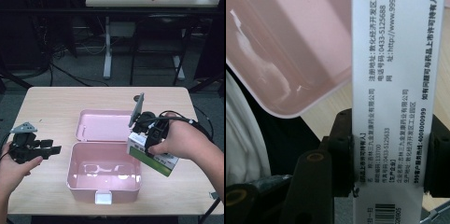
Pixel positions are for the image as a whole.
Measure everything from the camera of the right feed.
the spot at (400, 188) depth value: 8.4 cm.
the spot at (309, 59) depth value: 29.2 cm.
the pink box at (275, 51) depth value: 29.4 cm.
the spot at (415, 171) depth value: 8.0 cm.
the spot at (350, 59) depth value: 28.6 cm.
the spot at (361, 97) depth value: 7.6 cm.
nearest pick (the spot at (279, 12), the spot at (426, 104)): The spot at (426, 104).
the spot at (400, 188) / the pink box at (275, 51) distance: 26.5 cm.
